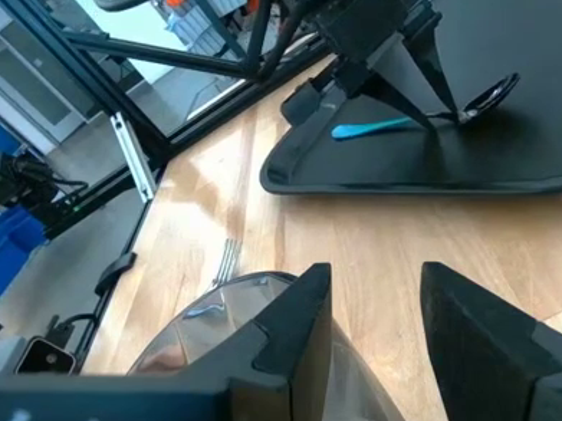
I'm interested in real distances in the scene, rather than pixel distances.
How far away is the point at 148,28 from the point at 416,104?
3422 millimetres

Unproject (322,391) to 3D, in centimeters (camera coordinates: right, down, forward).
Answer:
(0.8, 3.3, 8.5)

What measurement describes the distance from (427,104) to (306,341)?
33.2 centimetres

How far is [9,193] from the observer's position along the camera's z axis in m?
0.804

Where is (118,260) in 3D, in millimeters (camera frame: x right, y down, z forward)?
(-191, 60, 578)

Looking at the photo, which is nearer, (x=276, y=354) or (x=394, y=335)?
(x=276, y=354)

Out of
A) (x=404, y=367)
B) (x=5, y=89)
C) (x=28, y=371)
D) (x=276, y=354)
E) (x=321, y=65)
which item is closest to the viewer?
(x=276, y=354)

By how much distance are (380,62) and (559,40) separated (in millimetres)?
151

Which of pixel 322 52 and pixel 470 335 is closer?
pixel 470 335

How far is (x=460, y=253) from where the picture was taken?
265mm

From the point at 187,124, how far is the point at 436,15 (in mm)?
536

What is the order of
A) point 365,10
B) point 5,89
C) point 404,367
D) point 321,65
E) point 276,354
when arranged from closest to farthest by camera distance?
point 276,354
point 404,367
point 365,10
point 321,65
point 5,89

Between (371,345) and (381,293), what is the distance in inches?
1.38

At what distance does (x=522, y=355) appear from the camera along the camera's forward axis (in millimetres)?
60

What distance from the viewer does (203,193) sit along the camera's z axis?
1.916 feet

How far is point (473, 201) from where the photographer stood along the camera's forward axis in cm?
28.7

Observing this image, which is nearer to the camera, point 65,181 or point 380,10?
point 380,10

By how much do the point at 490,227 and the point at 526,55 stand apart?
0.188m

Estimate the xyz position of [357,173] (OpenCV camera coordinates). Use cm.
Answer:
(6.6, -3.2, 39.7)

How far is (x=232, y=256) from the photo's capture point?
16.92 inches

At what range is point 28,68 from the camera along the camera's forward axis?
12.702 feet

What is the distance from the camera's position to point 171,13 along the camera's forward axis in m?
2.448

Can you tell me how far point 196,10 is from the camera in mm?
2431
